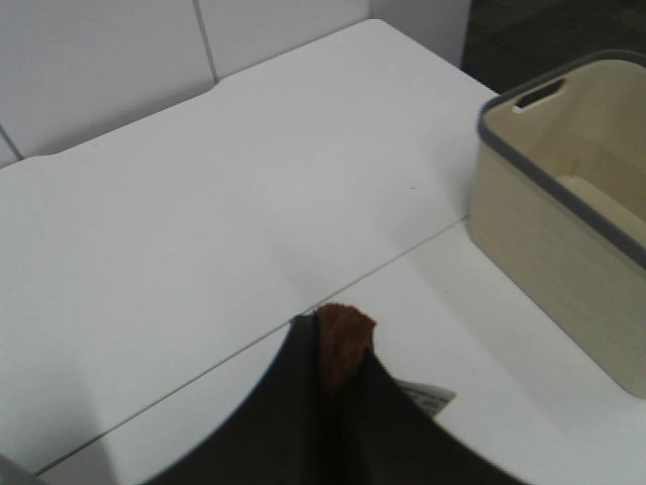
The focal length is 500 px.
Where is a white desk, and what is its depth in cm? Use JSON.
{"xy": [203, 212], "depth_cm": 82.2}
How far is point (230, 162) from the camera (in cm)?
89.7
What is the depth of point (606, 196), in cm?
77.0
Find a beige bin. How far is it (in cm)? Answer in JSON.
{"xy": [565, 232], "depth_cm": 53.8}
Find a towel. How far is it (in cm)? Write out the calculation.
Pixel: (343, 354)
Opposite edges: (319, 351), (373, 347)
Span in pixels = √((373 − 319)² + (351 − 347)²) = 54 px
Physical span ≈ 1.1 cm
Depth = focal length × physical span / span in pixels = 500 × 1.1 / 54 = 10.2 cm
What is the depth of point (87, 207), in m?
0.857
